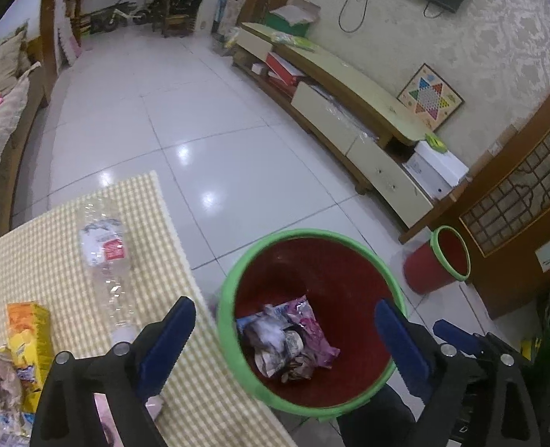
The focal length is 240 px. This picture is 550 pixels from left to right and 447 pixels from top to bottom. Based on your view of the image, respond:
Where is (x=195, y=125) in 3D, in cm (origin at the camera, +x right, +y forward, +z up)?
(-40.9, 110.9, 50.6)

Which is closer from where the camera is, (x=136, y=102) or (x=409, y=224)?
(x=409, y=224)

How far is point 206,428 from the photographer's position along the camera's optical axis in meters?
0.176

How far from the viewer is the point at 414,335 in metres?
0.072

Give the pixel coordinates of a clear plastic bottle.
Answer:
(103, 257)

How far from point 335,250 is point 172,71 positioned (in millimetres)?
1836

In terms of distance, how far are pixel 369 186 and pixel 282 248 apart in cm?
91.1

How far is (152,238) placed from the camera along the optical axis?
0.919 ft

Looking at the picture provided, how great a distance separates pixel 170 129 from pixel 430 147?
4.038 feet

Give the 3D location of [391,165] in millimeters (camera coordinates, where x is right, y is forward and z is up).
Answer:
(507, 939, 259)

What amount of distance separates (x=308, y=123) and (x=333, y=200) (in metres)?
0.495

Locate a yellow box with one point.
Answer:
(28, 339)

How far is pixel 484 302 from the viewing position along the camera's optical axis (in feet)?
3.236

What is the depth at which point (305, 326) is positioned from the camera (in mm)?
417

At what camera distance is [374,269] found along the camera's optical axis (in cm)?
32.2

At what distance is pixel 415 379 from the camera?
0.198 feet

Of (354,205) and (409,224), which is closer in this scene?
(409,224)

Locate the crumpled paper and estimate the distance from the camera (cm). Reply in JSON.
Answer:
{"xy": [269, 331], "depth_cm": 37.8}

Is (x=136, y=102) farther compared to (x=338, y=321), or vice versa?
(x=136, y=102)

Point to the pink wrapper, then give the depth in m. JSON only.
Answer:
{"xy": [308, 323], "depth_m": 0.422}

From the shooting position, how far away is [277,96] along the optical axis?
1.358m

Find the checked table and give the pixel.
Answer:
(44, 230)
